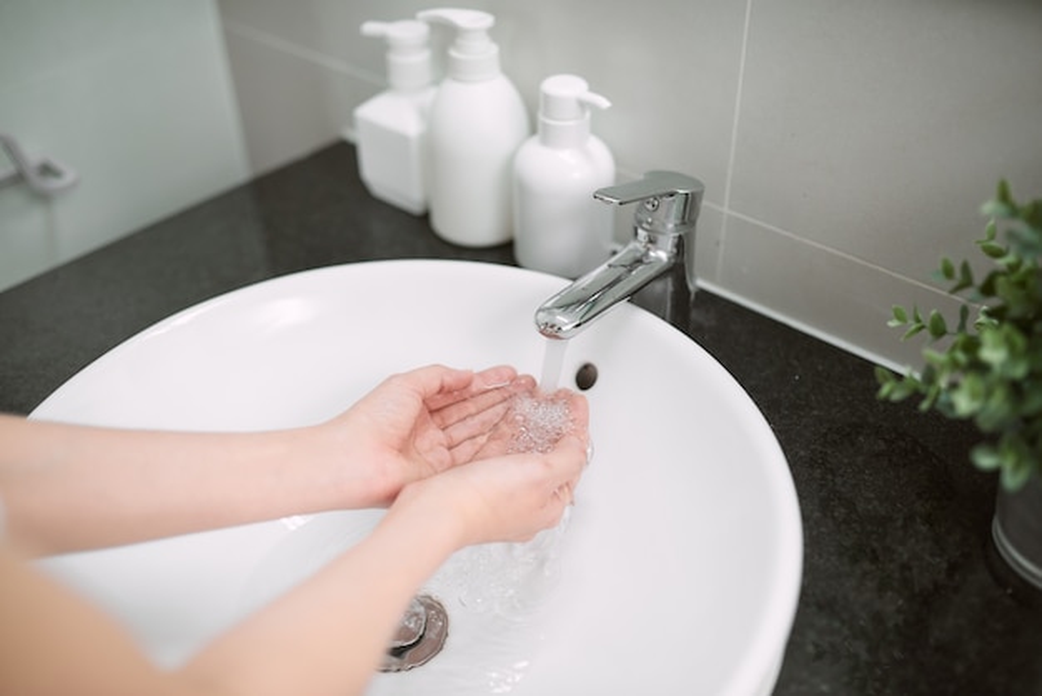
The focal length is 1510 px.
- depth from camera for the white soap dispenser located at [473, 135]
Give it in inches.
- Close to 45.8 inches.
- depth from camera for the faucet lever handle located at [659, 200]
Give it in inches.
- Close to 41.4 inches.
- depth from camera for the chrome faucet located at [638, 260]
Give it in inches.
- Close to 42.4 inches.
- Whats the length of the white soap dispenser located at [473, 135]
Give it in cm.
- close to 18.2 centimeters
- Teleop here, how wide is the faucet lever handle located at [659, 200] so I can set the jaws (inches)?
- Best guess: 1.6 inches.
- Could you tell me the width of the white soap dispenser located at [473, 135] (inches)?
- 3.1 inches or so.
